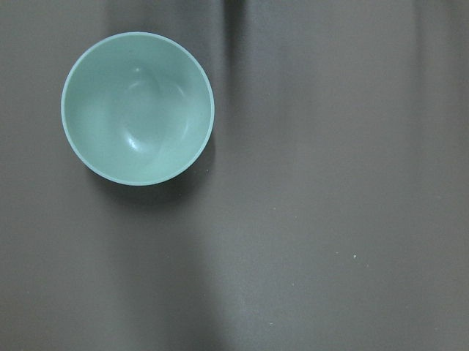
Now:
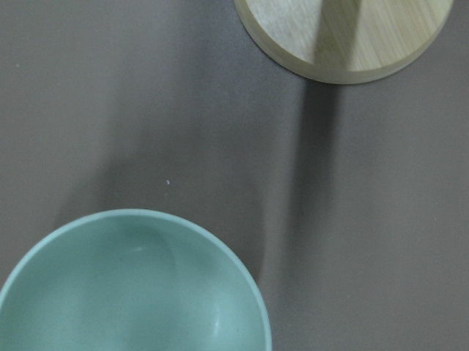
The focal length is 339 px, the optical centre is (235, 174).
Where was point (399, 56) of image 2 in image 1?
out of view
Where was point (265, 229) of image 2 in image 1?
[211, 59]
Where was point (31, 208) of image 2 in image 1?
[66, 68]
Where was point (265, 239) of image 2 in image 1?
[212, 65]
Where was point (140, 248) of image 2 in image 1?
[136, 80]
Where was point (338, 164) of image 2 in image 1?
[250, 11]
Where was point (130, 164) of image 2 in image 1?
[121, 32]
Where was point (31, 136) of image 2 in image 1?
[58, 24]
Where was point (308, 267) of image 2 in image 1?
[241, 78]
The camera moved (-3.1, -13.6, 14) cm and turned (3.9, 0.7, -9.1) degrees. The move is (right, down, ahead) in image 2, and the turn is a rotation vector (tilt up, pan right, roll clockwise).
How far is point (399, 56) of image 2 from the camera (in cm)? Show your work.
In image 1: out of view, so can't triangulate
Estimated depth ≈ 21.7 cm
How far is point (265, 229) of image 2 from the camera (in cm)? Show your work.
In image 1: (211, 59)
Lens distortion: small
Without the rotation = (211, 59) rotated by (-3.9, -0.7, 9.1) degrees = (224, 81)
Disparity in y = 81 - 229 = -148 px
Pixels from centre = 81 - 174 = -93 px
Depth = (focal length · move down - pixels from centre · move ahead) / disparity = (339 · (-13.6) - (-93) · 14) / (-148) = (-4610.4 - (-1302)) / (-148) = -3308.4 / (-148) = 22.4 cm
